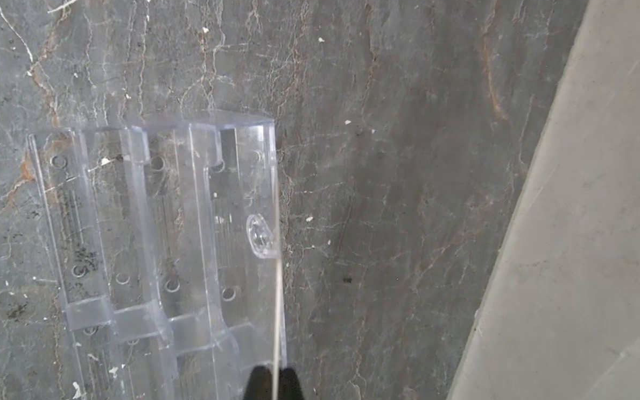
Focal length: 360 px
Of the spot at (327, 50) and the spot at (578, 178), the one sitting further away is the spot at (578, 178).
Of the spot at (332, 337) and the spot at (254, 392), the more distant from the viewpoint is the spot at (332, 337).
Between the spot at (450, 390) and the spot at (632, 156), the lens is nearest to the spot at (632, 156).
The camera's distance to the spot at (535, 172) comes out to 38.5 cm.
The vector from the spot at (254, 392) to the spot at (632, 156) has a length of 39.2 cm.
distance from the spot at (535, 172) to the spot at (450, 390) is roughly 22.3 cm
